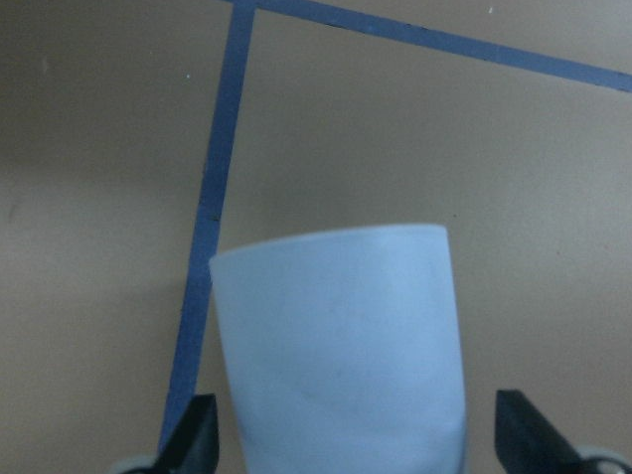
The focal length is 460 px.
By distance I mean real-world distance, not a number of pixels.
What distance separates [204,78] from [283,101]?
0.034m

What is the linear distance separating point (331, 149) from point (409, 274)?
73 mm

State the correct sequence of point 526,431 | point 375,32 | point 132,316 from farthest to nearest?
1. point 375,32
2. point 132,316
3. point 526,431

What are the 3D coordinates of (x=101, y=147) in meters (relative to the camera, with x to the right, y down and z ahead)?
(-0.084, -0.035, 0.181)

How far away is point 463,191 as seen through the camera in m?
0.196

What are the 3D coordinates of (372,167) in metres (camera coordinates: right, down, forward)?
(0.024, -0.029, 0.193)

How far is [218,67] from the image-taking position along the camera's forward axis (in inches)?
7.51

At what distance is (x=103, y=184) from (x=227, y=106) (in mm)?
58

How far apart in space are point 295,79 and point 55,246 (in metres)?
0.115

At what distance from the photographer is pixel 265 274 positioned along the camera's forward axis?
13.0 centimetres

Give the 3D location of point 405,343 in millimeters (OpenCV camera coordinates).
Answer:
(25, 30, 130)

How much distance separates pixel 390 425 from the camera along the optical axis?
125mm

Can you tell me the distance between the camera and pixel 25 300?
6.72 inches

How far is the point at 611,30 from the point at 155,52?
21.0 cm

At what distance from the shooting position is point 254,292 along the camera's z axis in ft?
0.431

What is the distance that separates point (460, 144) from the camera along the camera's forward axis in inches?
7.80

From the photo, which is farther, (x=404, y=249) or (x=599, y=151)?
(x=599, y=151)

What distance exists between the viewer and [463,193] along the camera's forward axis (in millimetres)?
195

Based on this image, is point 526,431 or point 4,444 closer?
point 526,431

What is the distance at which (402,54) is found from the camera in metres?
0.201

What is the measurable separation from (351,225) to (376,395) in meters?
0.080

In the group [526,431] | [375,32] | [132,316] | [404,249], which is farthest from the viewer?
[375,32]

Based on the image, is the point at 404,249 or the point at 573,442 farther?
the point at 573,442
